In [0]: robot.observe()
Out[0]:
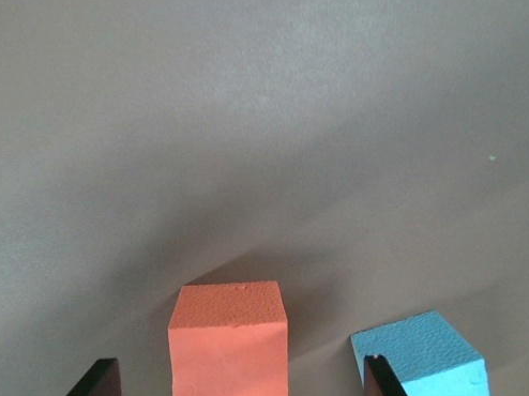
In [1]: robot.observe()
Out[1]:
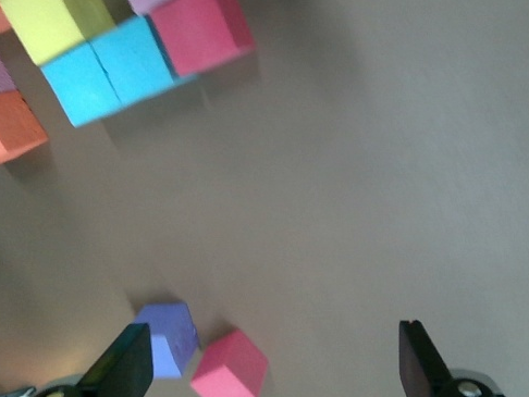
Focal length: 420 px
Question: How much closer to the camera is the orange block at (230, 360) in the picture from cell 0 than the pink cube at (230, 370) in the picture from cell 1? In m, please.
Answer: 0.271

